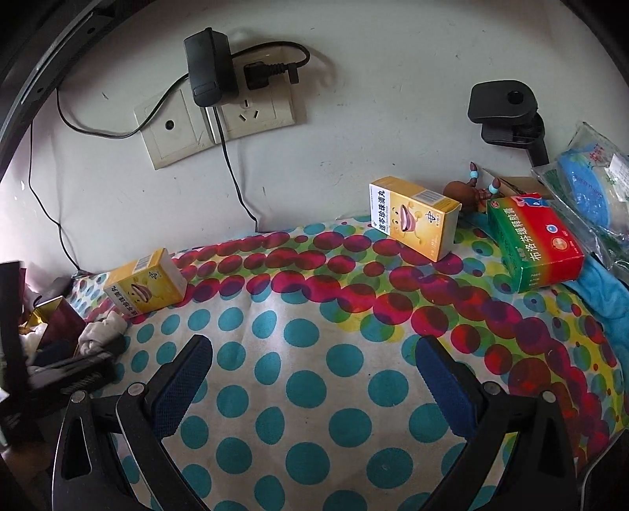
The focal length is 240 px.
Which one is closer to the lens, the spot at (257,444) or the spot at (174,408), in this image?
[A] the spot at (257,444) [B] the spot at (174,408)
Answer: B
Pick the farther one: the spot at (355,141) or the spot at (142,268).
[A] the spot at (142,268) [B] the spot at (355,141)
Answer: B
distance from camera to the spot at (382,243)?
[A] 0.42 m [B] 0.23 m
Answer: B
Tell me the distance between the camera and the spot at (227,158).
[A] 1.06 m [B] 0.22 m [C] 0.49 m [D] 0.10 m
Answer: B
